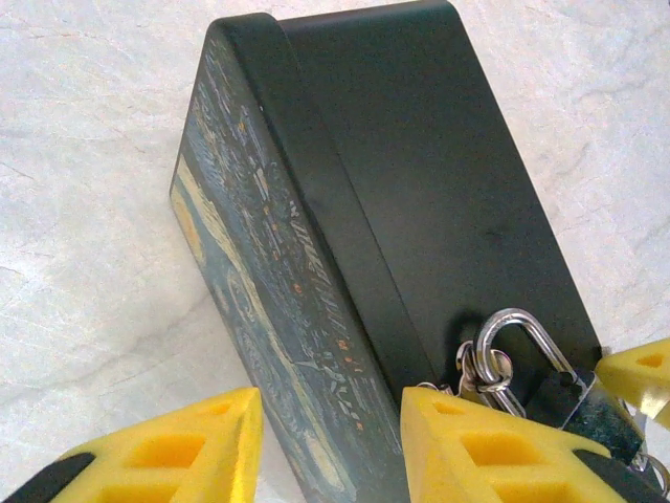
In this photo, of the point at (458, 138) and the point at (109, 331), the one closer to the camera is the point at (458, 138).
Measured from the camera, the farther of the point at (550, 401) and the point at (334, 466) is the point at (334, 466).
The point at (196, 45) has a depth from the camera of twenty-eight centimetres.
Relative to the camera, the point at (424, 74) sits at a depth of thirteen centimetres.
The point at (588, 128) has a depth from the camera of forty-four centimetres.
